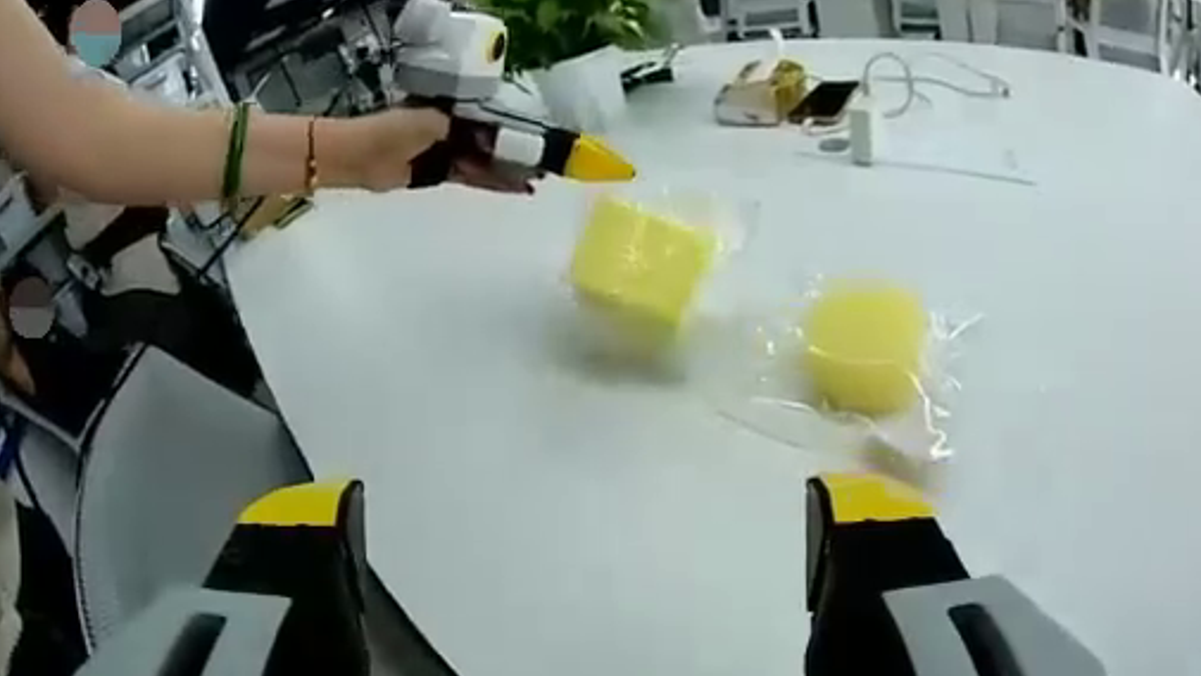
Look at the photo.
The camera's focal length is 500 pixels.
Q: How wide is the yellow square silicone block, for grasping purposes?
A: 95 millimeters
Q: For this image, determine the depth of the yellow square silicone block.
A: 345 millimeters
